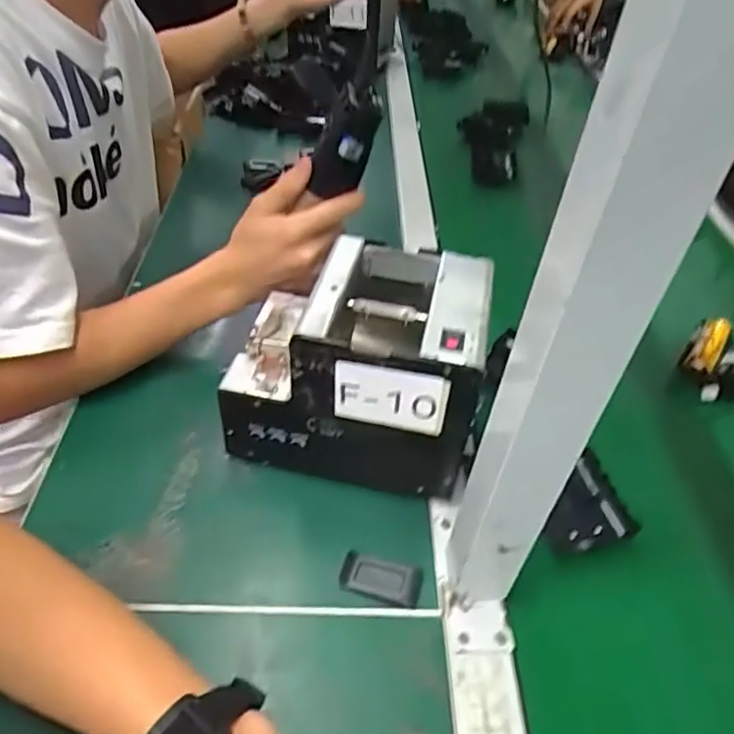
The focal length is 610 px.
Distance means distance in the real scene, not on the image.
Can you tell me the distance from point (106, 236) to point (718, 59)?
0.529m

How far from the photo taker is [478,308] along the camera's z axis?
396mm

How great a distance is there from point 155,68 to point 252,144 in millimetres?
228

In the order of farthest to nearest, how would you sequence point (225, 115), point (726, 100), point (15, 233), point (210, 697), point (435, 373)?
point (225, 115) → point (15, 233) → point (435, 373) → point (210, 697) → point (726, 100)

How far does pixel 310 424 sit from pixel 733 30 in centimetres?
33.3

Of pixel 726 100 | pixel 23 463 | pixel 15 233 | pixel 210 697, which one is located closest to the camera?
pixel 726 100

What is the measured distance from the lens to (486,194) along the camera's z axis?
0.912 m

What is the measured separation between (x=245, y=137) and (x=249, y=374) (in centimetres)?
64.3

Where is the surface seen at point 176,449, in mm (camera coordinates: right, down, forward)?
(-154, 67, 492)

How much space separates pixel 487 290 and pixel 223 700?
0.961 ft

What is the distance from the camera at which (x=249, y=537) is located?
17.44 inches

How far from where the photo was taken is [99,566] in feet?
1.351

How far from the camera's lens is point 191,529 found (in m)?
0.442

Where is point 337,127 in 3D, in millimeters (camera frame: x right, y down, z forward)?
(-24, -190, 482)

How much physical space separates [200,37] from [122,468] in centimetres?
58.1

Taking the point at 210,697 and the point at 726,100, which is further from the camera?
the point at 210,697

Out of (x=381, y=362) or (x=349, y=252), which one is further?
(x=349, y=252)

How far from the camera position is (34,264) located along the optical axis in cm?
44.7

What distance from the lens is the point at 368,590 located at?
415mm

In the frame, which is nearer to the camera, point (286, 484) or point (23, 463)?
point (286, 484)

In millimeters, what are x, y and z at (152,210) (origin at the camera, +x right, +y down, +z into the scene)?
(-258, -187, 729)

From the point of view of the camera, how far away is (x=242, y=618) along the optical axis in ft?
1.314

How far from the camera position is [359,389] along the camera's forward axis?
0.403 meters
